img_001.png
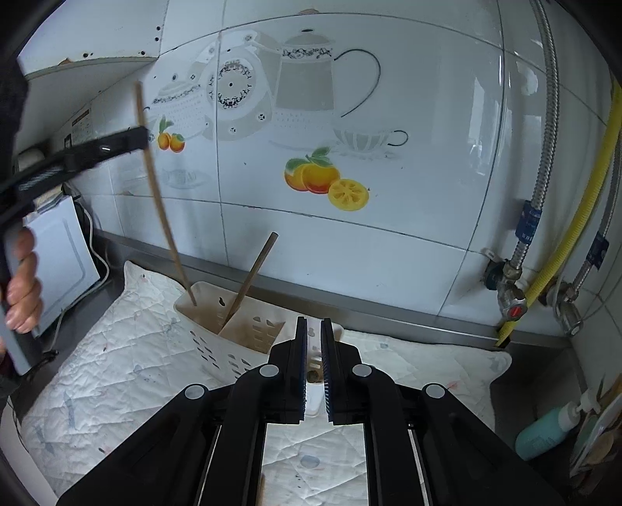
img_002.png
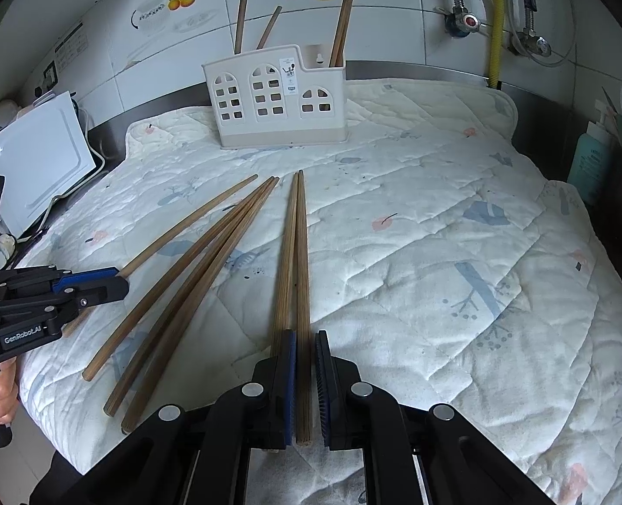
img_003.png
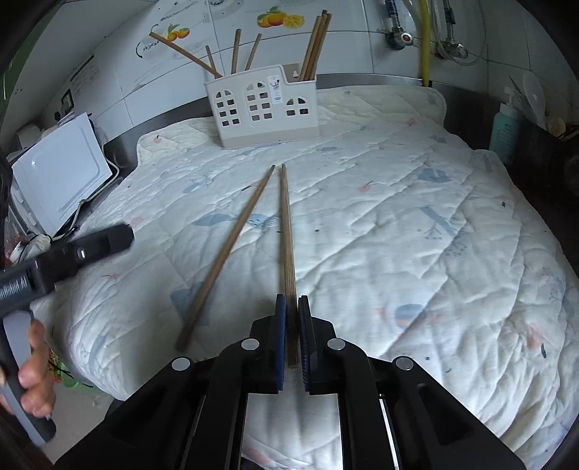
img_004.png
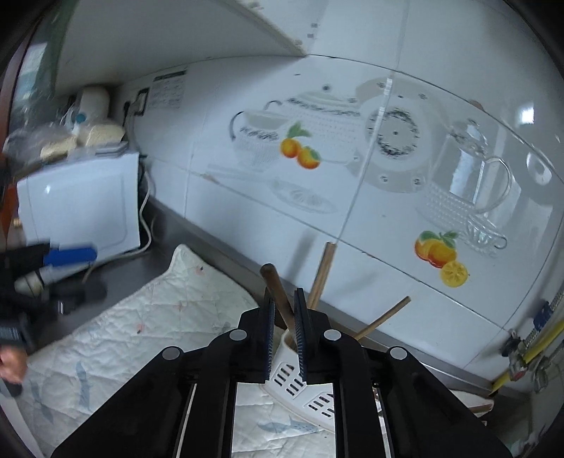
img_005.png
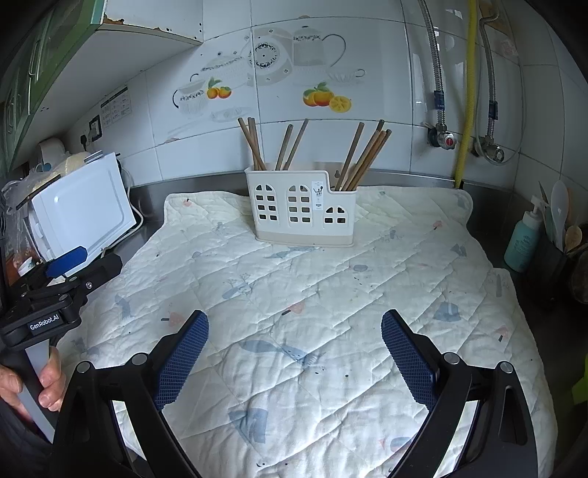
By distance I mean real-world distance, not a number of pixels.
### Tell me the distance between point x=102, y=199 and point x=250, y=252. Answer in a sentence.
A straight line from point x=102, y=199 to point x=250, y=252 would be 46.3 cm long.

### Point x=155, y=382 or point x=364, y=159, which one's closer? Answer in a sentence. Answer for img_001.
For point x=364, y=159 versus point x=155, y=382, closer to the camera is point x=364, y=159.

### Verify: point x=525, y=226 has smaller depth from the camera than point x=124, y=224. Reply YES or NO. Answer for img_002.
YES

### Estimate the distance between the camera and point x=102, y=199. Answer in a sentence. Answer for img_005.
The z-distance from the camera to point x=102, y=199 is 44.2 cm.

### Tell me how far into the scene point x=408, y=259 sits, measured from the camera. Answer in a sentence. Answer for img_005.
Point x=408, y=259 sits 36.1 cm from the camera.

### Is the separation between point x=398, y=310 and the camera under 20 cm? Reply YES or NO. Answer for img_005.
NO

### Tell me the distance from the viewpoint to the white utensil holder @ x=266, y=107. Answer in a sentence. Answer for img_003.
The distance from the camera to the white utensil holder @ x=266, y=107 is 32.2 cm.

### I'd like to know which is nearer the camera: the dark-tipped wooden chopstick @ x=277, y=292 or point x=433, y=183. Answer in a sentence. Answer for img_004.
Comparing the dark-tipped wooden chopstick @ x=277, y=292 and point x=433, y=183, the smaller distance from the camera belongs to the dark-tipped wooden chopstick @ x=277, y=292.

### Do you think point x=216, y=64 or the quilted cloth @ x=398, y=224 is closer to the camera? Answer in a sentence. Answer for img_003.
For point x=216, y=64 versus the quilted cloth @ x=398, y=224, closer to the camera is the quilted cloth @ x=398, y=224.

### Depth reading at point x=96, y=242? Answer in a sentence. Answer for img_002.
The depth at point x=96, y=242 is 22.4 cm.

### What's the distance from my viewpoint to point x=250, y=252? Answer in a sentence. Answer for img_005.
The camera sees point x=250, y=252 at a depth of 41.6 cm.

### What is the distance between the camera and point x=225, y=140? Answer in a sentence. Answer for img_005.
Point x=225, y=140 lies at roughly 47.8 cm from the camera.

